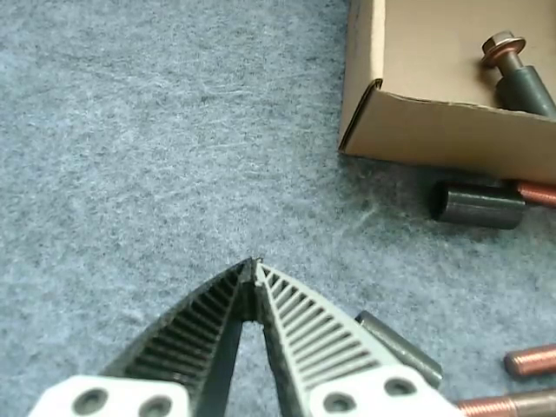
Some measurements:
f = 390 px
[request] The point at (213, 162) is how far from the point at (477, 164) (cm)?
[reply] 11.9 cm
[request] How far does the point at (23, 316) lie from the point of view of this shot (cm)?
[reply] 15.1 cm
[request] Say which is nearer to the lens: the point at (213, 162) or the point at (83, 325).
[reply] the point at (83, 325)
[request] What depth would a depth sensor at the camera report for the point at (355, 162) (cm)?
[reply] 18.4 cm
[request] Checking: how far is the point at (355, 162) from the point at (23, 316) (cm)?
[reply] 15.2 cm
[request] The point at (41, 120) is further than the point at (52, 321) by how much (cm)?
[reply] 3.0 cm
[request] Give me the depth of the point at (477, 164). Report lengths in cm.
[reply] 17.6 cm
